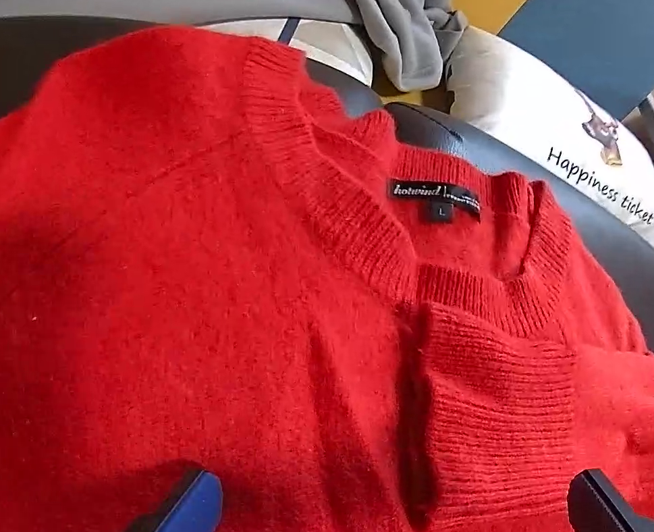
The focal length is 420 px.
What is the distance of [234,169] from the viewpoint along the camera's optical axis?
14.7 cm

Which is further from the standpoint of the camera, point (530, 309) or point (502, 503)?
point (530, 309)

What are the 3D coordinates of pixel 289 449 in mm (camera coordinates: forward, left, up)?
(117, 13, -55)

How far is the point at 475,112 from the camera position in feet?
1.629

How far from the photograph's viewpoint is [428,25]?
19.37 inches

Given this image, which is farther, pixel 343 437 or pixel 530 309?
pixel 530 309

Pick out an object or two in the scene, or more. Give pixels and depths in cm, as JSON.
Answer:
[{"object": "small black label", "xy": [436, 192], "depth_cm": 18.9}]

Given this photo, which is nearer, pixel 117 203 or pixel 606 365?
pixel 117 203

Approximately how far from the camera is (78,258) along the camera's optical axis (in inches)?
4.61

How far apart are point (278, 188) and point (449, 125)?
0.146 meters

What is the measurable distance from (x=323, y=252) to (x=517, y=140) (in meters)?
0.445

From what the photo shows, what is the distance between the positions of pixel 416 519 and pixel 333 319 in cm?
7.3

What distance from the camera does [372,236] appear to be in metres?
0.157

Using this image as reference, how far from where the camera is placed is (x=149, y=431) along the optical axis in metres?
0.106

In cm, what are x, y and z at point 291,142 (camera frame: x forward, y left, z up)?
(16.1, 1.5, 4.9)

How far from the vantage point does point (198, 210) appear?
0.137 meters

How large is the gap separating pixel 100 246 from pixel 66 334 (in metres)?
0.029

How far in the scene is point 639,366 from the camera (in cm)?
19.7
